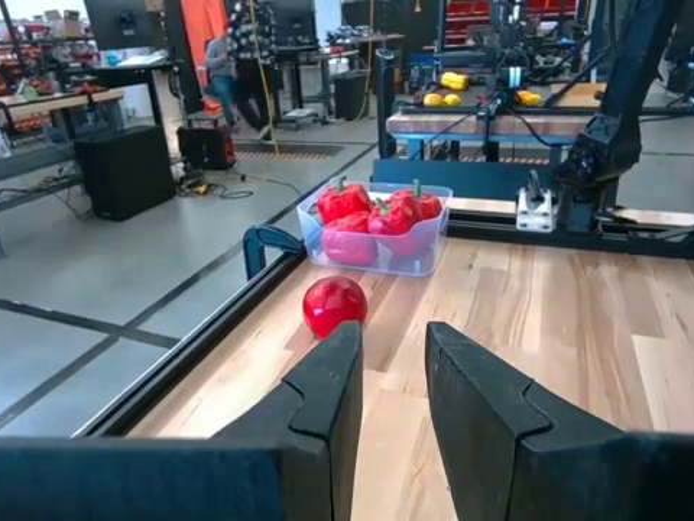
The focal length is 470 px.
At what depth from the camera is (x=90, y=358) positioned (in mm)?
1925

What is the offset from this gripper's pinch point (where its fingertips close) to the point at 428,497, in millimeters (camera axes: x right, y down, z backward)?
(45, 144, -213)

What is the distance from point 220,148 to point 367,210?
3849 millimetres

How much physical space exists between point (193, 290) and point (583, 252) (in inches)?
81.24

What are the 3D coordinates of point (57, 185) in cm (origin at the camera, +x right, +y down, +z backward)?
(-207.2, -53.2, -337.0)

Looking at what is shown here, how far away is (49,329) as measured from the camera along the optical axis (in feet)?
7.033

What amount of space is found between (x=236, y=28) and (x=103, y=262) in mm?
2896

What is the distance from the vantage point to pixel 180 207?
353.1 cm

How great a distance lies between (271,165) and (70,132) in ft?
5.391

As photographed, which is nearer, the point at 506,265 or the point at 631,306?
the point at 631,306

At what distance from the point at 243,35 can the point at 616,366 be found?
494.3cm

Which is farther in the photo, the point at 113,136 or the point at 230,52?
the point at 230,52

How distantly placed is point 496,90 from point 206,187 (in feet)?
8.925

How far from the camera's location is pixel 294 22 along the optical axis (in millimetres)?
4956

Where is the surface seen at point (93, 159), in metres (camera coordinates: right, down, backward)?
(-1.755, -0.696, -3.263)

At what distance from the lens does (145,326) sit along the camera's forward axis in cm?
211.3

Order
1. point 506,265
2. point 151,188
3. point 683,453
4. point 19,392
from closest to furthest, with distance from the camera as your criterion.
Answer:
point 683,453
point 506,265
point 19,392
point 151,188

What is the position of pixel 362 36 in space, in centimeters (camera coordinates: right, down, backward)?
(17.0, -246.0, -516.1)

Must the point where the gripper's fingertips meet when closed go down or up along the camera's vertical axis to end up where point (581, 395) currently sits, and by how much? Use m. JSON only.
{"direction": "down", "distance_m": 0.097}

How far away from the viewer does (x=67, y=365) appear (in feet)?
6.185

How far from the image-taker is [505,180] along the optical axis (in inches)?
54.74

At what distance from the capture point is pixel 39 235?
3202 millimetres

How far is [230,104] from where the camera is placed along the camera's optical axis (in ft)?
15.835

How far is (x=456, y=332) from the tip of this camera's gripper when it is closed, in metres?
0.016

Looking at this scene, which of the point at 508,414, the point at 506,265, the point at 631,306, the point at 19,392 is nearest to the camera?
the point at 508,414

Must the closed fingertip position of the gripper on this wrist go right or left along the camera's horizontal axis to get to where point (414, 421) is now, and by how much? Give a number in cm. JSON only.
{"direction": "right", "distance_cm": 4.4}

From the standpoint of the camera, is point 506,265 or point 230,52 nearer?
point 506,265
